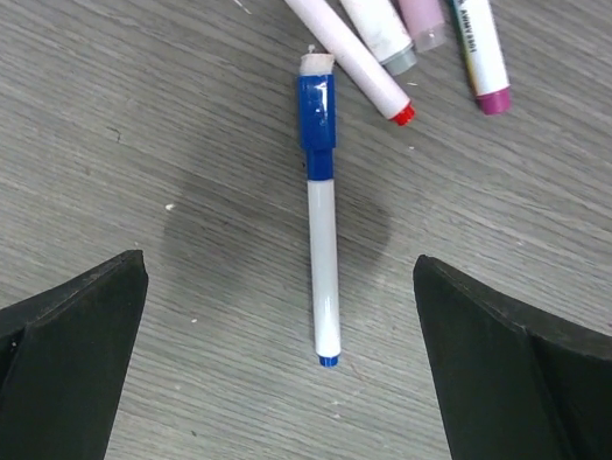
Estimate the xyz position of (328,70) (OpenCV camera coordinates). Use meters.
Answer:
(0.007, -0.049, 0.140)

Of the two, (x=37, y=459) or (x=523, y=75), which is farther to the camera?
(x=523, y=75)

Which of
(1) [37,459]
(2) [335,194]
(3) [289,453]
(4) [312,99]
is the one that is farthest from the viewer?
(3) [289,453]

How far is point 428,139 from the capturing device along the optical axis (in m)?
0.163

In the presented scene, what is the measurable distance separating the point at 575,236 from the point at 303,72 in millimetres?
123

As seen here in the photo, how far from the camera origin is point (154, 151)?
15.5cm

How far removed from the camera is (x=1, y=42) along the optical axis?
0.139 m

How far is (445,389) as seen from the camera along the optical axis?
0.407 ft

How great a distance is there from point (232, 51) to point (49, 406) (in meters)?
0.114

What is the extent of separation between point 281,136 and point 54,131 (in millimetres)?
77

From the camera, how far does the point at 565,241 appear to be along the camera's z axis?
0.180 metres

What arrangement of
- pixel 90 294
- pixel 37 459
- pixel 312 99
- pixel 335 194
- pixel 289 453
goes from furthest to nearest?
pixel 289 453 → pixel 335 194 → pixel 312 99 → pixel 90 294 → pixel 37 459

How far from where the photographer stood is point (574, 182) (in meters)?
0.174

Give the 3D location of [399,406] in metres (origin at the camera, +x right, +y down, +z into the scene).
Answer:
(0.039, 0.074, 0.195)

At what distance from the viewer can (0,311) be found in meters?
0.092

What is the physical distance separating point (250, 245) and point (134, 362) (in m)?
0.066

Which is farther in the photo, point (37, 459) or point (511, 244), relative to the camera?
point (511, 244)

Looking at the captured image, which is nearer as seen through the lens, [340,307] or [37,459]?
[37,459]

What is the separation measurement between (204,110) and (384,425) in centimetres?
14.7

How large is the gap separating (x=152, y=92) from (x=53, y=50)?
3.4 centimetres

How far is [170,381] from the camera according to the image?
0.181 metres

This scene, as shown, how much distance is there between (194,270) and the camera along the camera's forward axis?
169 millimetres

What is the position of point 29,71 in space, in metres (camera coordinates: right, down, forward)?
(-0.091, -0.052, 0.143)
